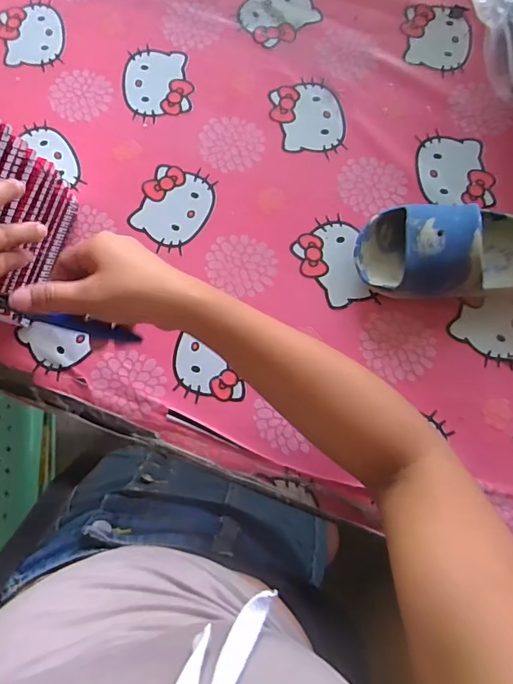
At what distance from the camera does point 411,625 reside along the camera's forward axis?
25.7cm

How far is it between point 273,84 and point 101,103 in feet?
0.601

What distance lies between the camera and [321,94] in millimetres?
452

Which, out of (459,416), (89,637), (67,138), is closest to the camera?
(89,637)

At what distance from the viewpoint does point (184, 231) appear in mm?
439

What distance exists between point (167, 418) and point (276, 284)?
15.6cm

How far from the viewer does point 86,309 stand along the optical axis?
1.028 ft

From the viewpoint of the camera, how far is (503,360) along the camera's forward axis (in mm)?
417

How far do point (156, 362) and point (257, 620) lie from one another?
24.6 centimetres

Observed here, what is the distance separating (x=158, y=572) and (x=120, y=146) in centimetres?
38.4

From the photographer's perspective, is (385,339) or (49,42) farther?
(49,42)

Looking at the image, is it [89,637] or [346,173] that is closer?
[89,637]

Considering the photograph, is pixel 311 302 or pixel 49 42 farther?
pixel 49 42

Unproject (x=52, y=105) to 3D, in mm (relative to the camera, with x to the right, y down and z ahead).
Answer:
(-215, -251, 458)

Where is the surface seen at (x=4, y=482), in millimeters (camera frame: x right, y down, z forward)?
(-359, 196, 674)

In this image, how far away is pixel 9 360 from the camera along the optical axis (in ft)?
1.396

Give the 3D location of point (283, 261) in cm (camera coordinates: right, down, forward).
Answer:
(2.6, -7.8, 43.1)

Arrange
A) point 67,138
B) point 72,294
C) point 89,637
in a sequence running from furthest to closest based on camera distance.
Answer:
point 67,138, point 72,294, point 89,637

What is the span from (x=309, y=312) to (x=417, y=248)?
110 millimetres

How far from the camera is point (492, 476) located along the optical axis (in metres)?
0.400

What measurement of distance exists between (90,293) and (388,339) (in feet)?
0.854

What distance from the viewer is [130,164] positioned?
0.449 metres

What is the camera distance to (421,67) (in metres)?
0.457
